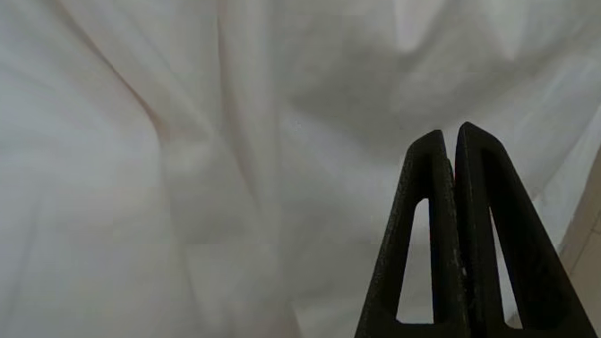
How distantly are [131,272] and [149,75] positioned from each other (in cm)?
5.1

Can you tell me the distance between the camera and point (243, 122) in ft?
0.574

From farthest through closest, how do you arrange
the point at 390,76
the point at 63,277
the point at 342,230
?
the point at 342,230 → the point at 390,76 → the point at 63,277

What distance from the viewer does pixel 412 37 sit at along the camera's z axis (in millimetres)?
200

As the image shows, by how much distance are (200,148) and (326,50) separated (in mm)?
57

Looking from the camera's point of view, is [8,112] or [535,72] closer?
[8,112]

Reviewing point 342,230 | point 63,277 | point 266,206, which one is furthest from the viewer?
point 342,230

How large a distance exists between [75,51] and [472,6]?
0.137 meters

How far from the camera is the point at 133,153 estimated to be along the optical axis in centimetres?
14.9

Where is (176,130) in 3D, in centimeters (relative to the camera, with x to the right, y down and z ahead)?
(-3.1, -1.0, 15.7)

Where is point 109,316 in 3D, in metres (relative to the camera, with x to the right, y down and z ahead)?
(-0.040, 0.032, 0.134)

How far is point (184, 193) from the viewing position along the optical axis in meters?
0.152

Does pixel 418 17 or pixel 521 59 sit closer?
pixel 418 17

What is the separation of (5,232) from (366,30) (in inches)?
4.66

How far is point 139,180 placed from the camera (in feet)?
0.484

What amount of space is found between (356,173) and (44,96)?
0.370 feet

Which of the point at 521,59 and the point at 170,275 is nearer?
the point at 170,275

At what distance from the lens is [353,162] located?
0.720 ft

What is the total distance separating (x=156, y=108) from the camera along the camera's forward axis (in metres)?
0.156

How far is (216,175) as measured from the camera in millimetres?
159

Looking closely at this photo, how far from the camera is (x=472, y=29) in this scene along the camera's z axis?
21.2cm

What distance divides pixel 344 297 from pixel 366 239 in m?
0.027

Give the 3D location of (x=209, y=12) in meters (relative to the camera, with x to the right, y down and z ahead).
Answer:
(-0.024, -0.043, 0.166)
